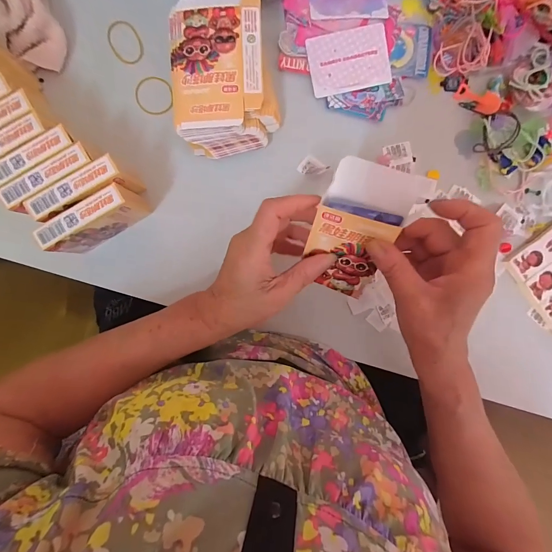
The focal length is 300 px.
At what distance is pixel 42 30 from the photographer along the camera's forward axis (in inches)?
12.56

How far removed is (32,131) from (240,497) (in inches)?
13.46

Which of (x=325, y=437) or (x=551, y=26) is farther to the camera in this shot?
(x=551, y=26)

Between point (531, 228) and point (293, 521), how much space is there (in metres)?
0.383

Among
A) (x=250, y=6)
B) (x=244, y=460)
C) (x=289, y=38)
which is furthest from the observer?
(x=289, y=38)

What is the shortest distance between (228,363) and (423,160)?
1.002 ft

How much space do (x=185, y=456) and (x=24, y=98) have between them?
13.13 inches

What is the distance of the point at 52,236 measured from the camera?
27.6 cm

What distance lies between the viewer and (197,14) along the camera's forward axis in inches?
11.68

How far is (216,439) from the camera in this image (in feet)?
0.636

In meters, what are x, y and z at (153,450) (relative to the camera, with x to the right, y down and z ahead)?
(-0.072, 0.102, 0.178)

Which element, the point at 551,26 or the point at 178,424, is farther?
the point at 551,26

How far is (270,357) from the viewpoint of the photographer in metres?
0.297

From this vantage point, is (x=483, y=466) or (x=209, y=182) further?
(x=209, y=182)

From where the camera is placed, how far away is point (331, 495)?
189 millimetres

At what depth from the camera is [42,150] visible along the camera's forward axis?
275mm

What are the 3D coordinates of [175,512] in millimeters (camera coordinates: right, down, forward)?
(-50, 116, 150)

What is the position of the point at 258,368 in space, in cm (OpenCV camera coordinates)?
(-1.6, 8.4, 27.5)

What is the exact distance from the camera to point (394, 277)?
23.2cm

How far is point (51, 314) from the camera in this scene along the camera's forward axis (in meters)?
0.669

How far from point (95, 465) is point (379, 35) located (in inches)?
18.25

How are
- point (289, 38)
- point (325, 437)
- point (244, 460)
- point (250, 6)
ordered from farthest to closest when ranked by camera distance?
point (289, 38) → point (250, 6) → point (325, 437) → point (244, 460)

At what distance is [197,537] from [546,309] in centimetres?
39.8
